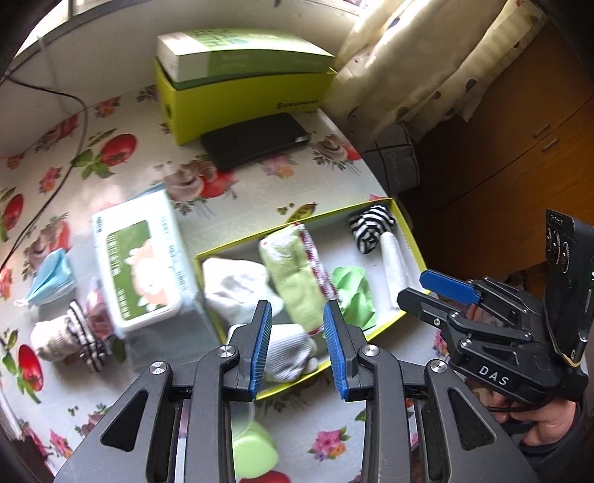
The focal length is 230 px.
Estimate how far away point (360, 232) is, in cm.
28.8
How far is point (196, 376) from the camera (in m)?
0.064
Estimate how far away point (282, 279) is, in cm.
23.1
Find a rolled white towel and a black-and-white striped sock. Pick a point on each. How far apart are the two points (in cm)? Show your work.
Rolled white towel: pixel (395, 264), depth ≈ 28.1 cm
Black-and-white striped sock: pixel (371, 229), depth ≈ 28.5 cm
Difference in the image plane ≈ 5.7 cm
Depth difference = 28.5 - 28.1 = 0.4 cm
Straight-line distance = sqrt(difference in the image plane^2 + depth difference^2) = sqrt(5.7^2 + 0.4^2) = 5.7 cm
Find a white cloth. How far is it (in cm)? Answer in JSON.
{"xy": [234, 286], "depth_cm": 20.5}
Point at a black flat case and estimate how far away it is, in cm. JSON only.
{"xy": [256, 141], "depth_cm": 30.7}
